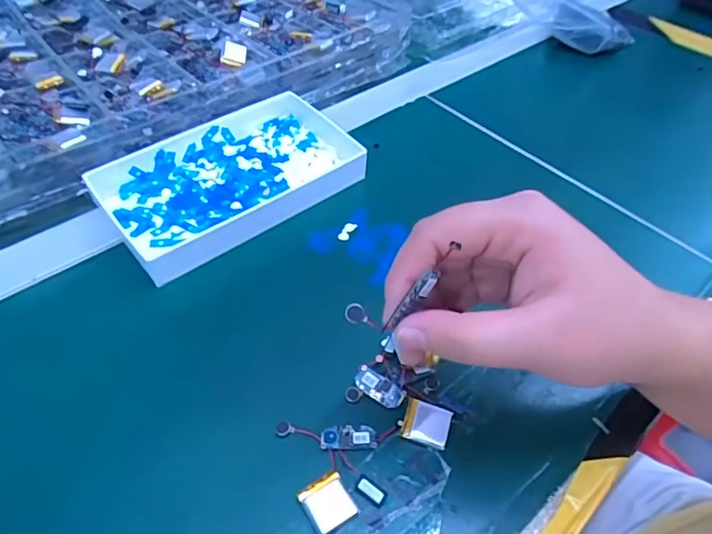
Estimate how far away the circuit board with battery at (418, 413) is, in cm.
27.0
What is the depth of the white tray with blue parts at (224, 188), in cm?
37.3
